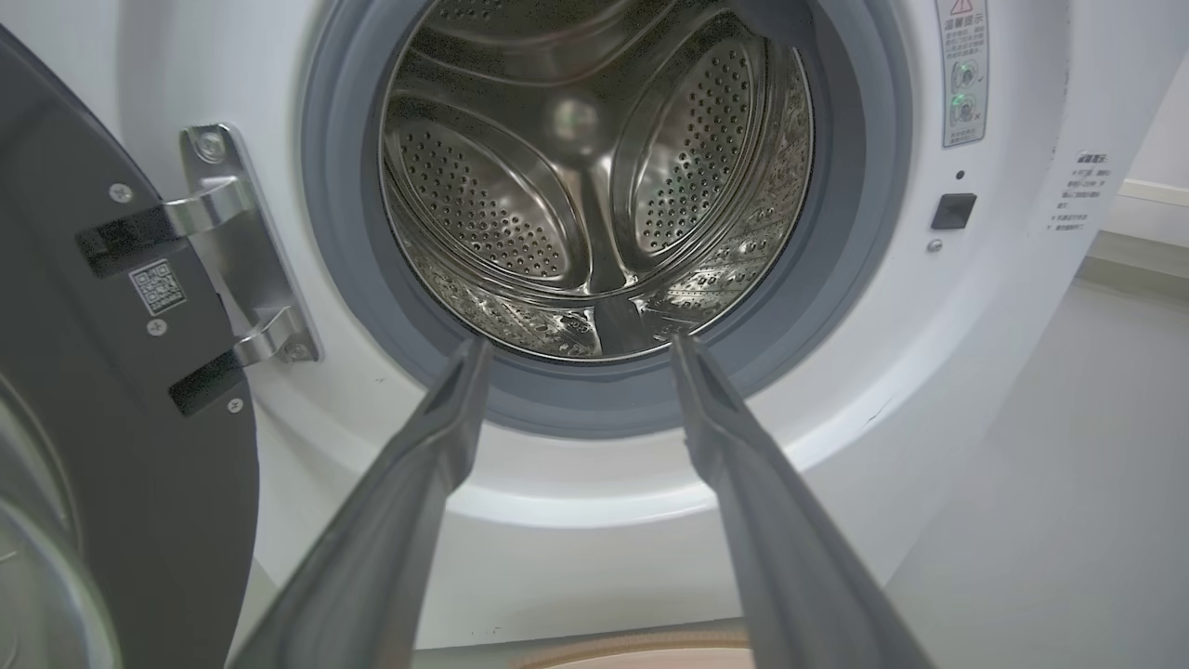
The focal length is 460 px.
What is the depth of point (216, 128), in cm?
22.2
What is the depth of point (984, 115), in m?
0.250
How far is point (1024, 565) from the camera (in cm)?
56.4
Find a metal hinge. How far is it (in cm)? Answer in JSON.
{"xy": [216, 216], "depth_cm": 22.2}
